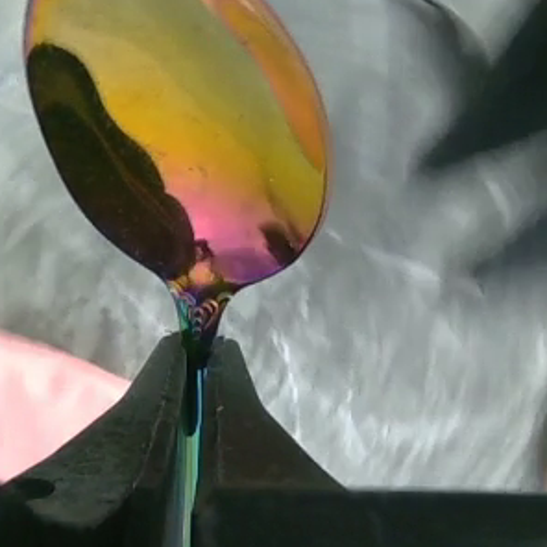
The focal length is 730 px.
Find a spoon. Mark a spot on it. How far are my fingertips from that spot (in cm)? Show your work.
Where the fingertips would meet: pixel (198, 356), depth: about 14.9 cm
Spoon: pixel (176, 98), depth: about 11.6 cm
Ahead = object depth - fingertip depth = 11.6 - 14.9 = -3.3 cm
Right of the fingertips: about -0.2 cm
Down from the fingertips: about -4.5 cm
Distance = sqrt(ahead^2 + right^2 + down^2) = sqrt((-3.3)^2 + (-0.2)^2 + (-4.5)^2) = 5.6 cm
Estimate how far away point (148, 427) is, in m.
0.096
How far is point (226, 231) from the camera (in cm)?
12.3
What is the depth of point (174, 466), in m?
0.083
